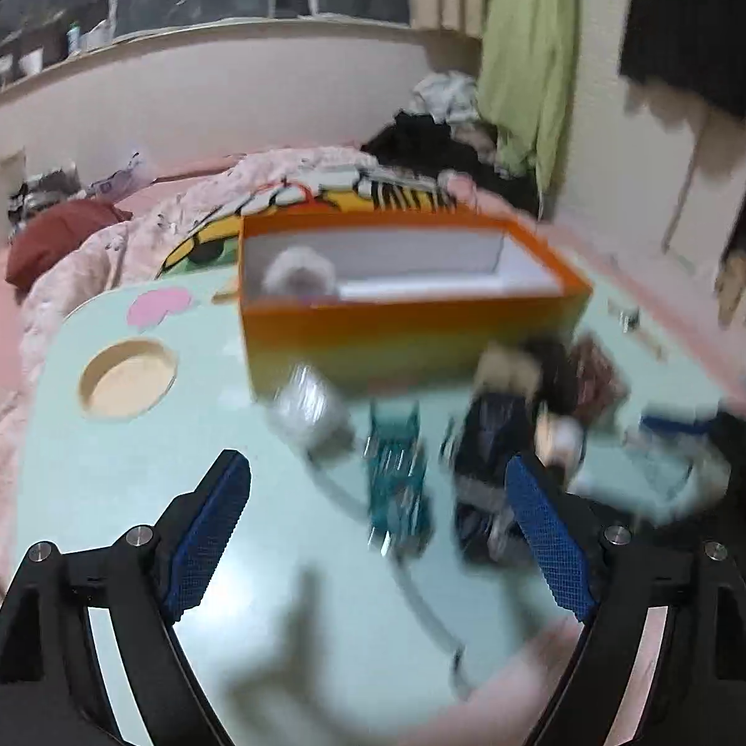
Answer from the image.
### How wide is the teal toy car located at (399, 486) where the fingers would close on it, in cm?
2.7 cm.

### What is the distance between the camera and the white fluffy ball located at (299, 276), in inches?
11.0 in.

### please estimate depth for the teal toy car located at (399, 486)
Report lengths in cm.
16.4 cm.

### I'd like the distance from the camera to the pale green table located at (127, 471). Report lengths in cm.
17.2 cm.

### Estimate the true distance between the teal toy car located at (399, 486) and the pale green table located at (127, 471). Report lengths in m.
0.147 m.

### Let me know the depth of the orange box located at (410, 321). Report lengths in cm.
20.2 cm.

